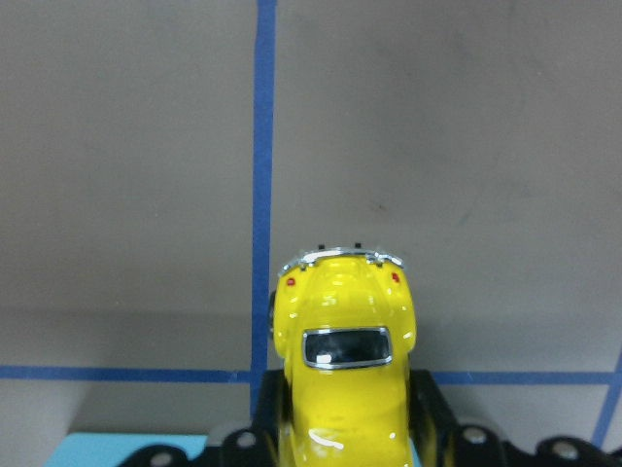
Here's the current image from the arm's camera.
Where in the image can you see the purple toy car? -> I can't answer that: there isn't a purple toy car in the photo.
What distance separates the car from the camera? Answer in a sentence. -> Along the camera's viewing axis, the car is 5.6 inches out.
